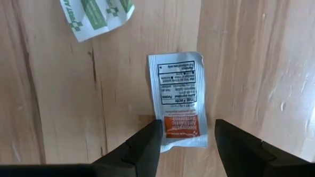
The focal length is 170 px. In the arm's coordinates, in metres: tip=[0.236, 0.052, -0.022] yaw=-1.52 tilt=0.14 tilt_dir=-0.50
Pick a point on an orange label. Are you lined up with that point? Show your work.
Orange label: at (182, 126)
Spot straight below the gripper: (190, 125)
Error right in the picture ≈ -0.006 m
Error up in the picture ≈ 0.000 m
Picture right, in the arm's axes = (cos(yaw), sin(yaw)) = (cos(-1.52), sin(-1.52)) = (0.051, -0.999)
Picture up, in the arm's axes = (-sin(yaw), cos(yaw)) = (0.999, 0.051)
Move = error right × picture right + error up × picture up = -0.006 × (0.051, -0.999) + 0.000 × (0.999, 0.051) = (0.000, 0.006) m
New position = tip + move = (0.236, 0.052) + (0.000, 0.006) = (0.236, 0.058) m
Length of the move = √(0.000² + 0.006²) = 0.006 m
Lined up (within 0.02 m)? 0.006 < 0.02, so yes
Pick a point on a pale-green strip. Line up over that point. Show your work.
Pale-green strip: at (96, 13)
Spot straight below the gripper: (190, 125)
Error right in the picture ≈ -0.049 m
Error up in the picture ≈ 0.062 m
Picture right, in the arm's axes = (cos(yaw), sin(yaw)) = (cos(-1.52), sin(-1.52)) = (0.051, -0.999)
Picture up, in the arm's axes = (-sin(yaw), cos(yaw)) = (0.999, 0.051)
Move = error right × picture right + error up × picture up = -0.049 × (0.051, -0.999) + 0.062 × (0.999, 0.051) = (0.059, 0.052) m
New position = tip + move = (0.236, 0.052) + (0.059, 0.052) = (0.295, 0.104) m
Length of the move = √(0.059² + 0.052²) = 0.079 m
Lined up before the move (within 0.02 m)? 0.079 ≥ 0.02, so no
